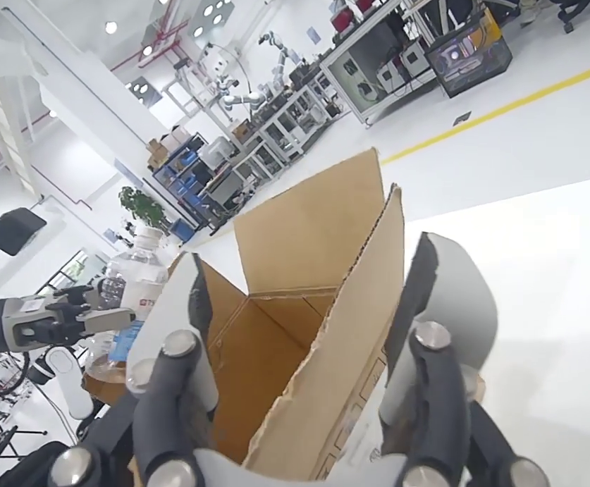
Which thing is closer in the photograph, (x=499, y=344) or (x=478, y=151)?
(x=499, y=344)

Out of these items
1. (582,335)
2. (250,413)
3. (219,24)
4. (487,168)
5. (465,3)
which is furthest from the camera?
(219,24)

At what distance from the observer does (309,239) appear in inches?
15.50

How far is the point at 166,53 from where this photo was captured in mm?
6724

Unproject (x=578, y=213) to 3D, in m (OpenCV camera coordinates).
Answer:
(0.345, -0.037, 0.391)

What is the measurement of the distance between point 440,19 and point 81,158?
21.813 ft

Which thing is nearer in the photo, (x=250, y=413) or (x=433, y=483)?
(x=433, y=483)

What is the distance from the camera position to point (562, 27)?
227.5cm

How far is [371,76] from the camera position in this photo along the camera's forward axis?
12.082 feet

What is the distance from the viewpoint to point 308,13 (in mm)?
5402

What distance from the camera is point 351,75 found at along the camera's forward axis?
12.369ft

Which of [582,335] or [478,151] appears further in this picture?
[478,151]

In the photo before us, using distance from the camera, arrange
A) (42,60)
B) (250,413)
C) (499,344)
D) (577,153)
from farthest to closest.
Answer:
(42,60)
(577,153)
(250,413)
(499,344)

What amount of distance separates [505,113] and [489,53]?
798 millimetres

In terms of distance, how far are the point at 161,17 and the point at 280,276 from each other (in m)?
7.789

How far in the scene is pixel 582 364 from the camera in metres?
0.278

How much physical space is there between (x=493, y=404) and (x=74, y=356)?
7.789 ft

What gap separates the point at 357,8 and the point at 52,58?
4328 millimetres

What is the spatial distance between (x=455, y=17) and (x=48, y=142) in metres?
7.136

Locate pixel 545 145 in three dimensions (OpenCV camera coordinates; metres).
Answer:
(1.175, -0.462, 1.538)

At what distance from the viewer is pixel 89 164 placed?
22.173 ft

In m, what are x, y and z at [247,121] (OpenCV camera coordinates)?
(-0.814, -1.995, 5.775)

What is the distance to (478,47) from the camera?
2504 millimetres
